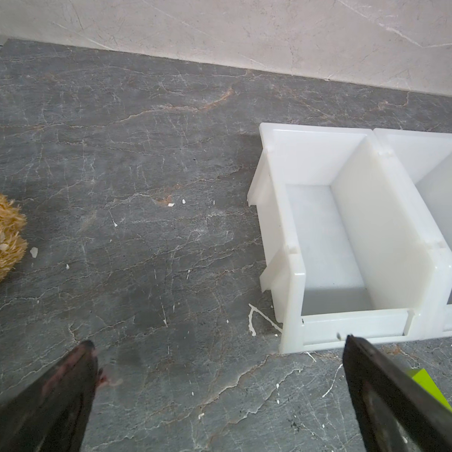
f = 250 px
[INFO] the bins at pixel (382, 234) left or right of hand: right
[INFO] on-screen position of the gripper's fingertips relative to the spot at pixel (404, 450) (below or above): above
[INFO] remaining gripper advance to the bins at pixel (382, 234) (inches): 5.4
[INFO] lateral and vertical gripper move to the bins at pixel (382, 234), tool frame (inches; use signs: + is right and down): 5.7, 1.2
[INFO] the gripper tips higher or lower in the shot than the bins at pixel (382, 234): lower
